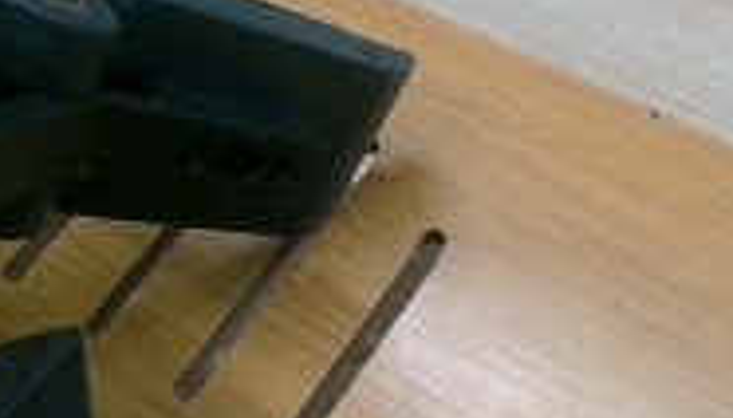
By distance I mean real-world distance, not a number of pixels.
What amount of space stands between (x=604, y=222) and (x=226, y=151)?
4.1cm

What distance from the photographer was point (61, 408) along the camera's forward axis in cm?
7.5

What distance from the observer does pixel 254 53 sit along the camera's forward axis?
0.09 m

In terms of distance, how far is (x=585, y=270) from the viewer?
0.09 meters

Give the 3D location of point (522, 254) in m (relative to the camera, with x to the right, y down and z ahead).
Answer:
(0.017, 0.005, 0.092)

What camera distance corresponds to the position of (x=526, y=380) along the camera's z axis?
85mm

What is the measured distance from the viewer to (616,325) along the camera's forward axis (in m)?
0.09

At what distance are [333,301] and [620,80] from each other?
10.3cm

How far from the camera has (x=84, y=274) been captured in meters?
0.10

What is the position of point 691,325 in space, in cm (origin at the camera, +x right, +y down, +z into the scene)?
(3.3, 1.2, 8.5)

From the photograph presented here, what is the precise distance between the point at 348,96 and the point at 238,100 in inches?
0.51

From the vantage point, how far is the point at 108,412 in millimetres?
91

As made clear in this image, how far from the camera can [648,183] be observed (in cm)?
9.4

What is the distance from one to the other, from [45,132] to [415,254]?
42 mm

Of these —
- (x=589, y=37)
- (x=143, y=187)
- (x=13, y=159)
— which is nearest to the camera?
(x=13, y=159)

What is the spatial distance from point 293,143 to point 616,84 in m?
0.10

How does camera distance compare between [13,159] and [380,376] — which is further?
[380,376]

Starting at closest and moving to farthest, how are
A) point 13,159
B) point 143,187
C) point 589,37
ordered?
point 13,159, point 143,187, point 589,37

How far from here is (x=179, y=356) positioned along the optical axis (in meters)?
0.09

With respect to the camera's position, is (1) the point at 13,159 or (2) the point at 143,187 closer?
(1) the point at 13,159

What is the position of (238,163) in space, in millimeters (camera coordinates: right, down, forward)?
(-13, -4, 90)

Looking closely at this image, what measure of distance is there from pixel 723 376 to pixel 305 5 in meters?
0.08

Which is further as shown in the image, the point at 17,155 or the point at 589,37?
the point at 589,37
